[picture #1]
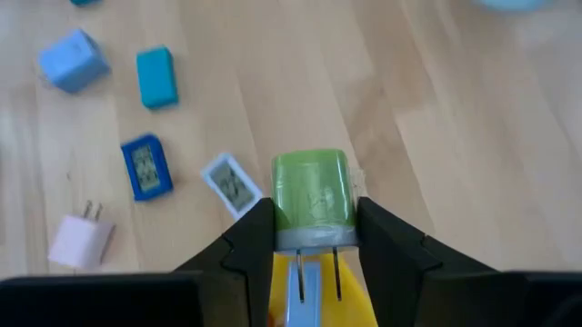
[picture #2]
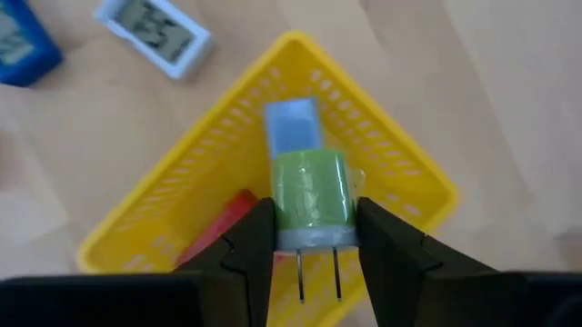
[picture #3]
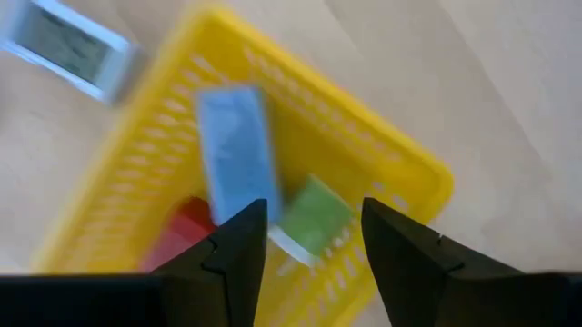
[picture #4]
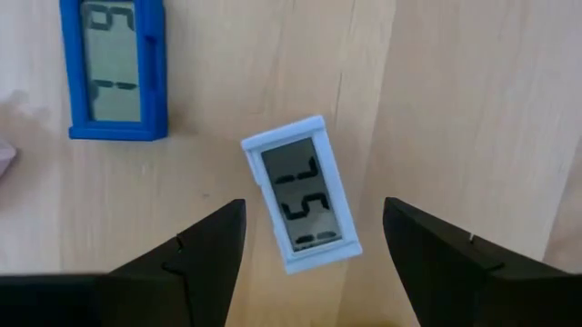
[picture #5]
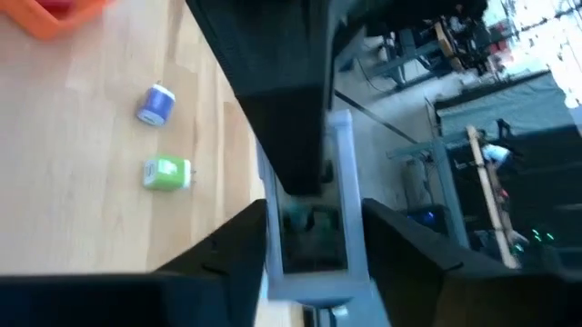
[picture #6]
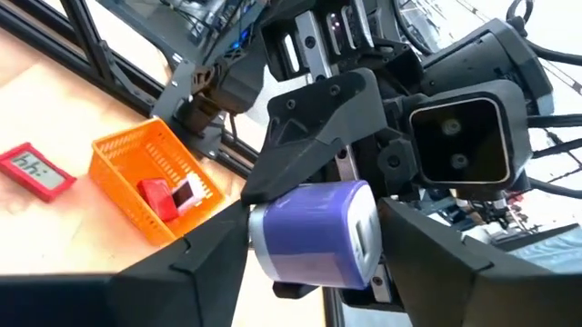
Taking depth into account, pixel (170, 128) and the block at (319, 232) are 43 centimetres apart.
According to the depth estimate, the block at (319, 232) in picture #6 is 8 centimetres from the camera.
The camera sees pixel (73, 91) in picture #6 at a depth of 40 centimetres.
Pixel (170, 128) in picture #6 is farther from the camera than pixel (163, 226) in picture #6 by 12 centimetres.
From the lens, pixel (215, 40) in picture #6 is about 210 centimetres away.
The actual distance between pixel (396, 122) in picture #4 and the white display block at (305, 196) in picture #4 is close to 5 centimetres.
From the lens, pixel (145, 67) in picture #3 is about 16 centimetres away.
